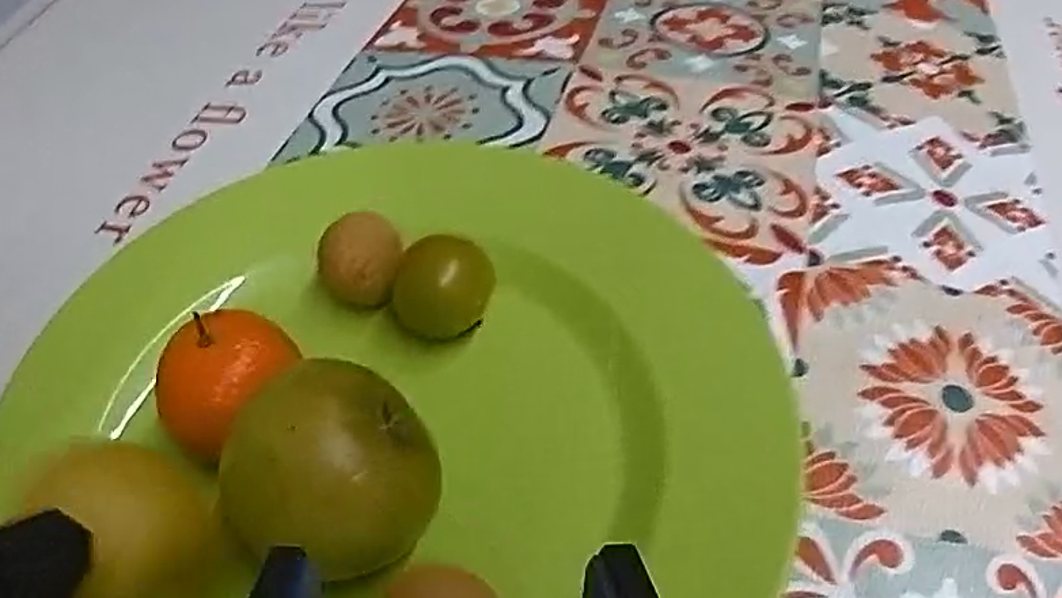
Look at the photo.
[request] is the brown fruit located at x=359, y=250 over 1.3 cm wide
Answer yes or no.
[reply] Yes
